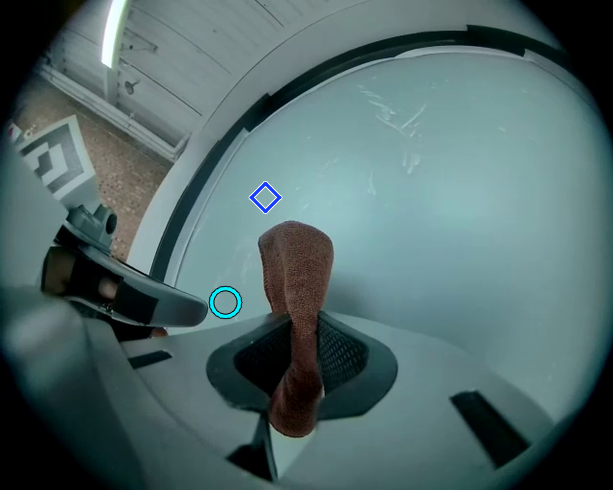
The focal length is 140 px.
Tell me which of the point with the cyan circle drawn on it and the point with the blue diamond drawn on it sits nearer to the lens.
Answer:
the point with the cyan circle drawn on it
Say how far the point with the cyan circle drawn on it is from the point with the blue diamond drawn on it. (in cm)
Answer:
21 cm
